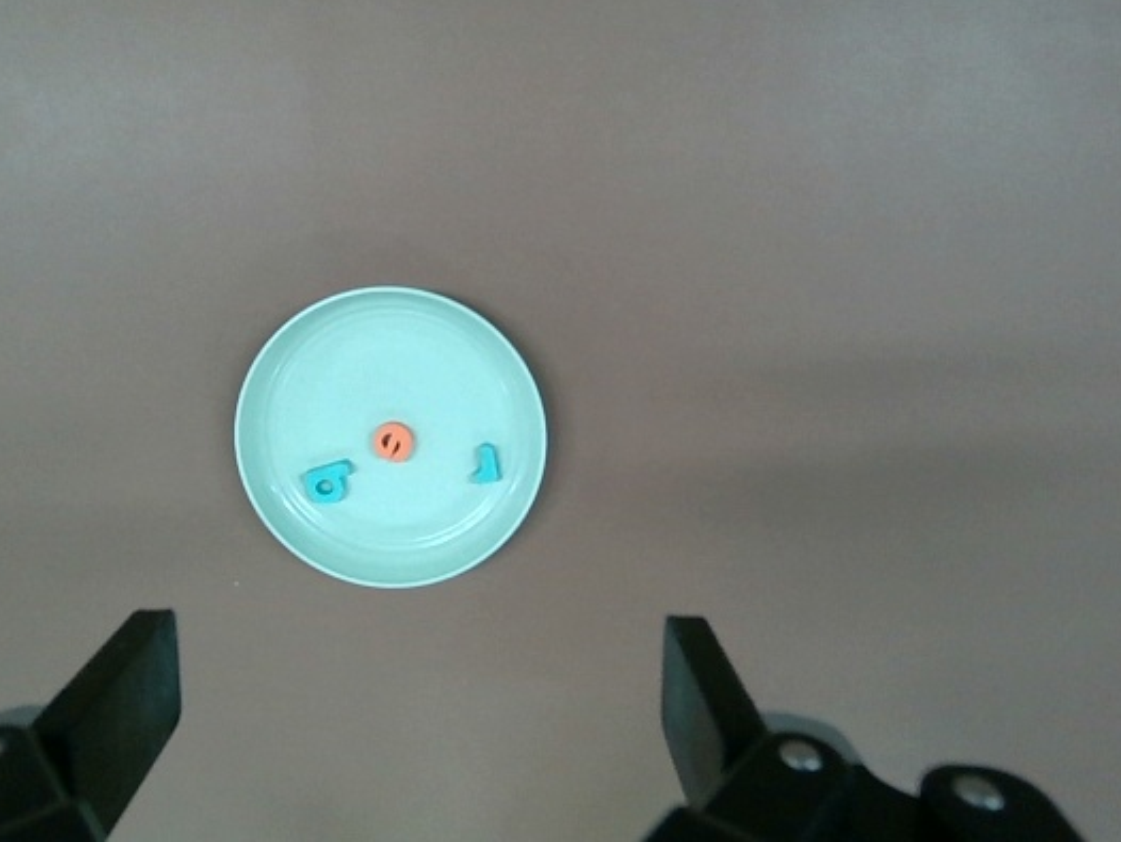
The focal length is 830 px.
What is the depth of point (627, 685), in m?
0.57
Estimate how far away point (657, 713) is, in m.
0.58
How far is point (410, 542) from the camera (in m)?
0.55
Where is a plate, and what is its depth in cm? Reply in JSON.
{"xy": [388, 414], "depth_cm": 54.2}
